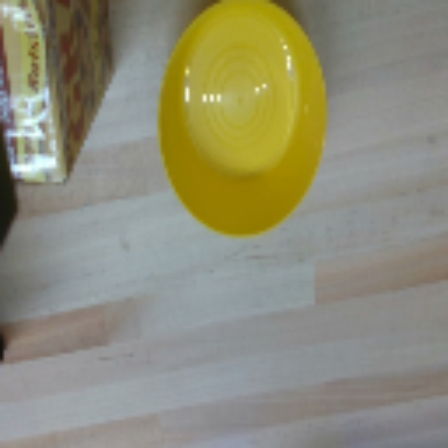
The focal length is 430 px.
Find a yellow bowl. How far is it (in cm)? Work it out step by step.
Pixel: (243, 110)
Endpoints: (159, 119), (323, 119)
Size in pixels = 323 − 159 = 164 px
Real size ≈ 12.9 cm
Depth = focal length × real size / size in pixels = 430 × 12.9 / 164 = 33.8 cm
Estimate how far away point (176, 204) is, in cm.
38.3
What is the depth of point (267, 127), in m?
0.37
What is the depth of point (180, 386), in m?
0.45
